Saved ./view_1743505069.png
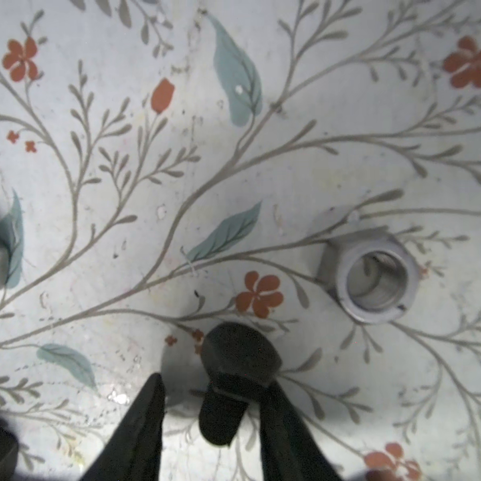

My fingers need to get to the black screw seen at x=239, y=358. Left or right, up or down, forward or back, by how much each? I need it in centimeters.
0.9 cm to the right, 2.1 cm up, 0.6 cm back
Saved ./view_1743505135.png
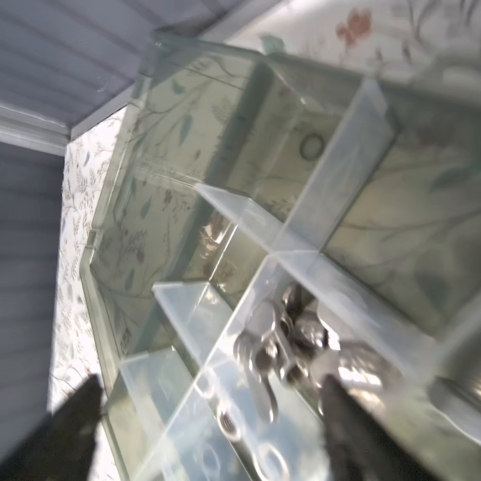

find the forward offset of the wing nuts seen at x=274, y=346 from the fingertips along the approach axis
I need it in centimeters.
approx. 3.9 cm
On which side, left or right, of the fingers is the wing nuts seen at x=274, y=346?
right
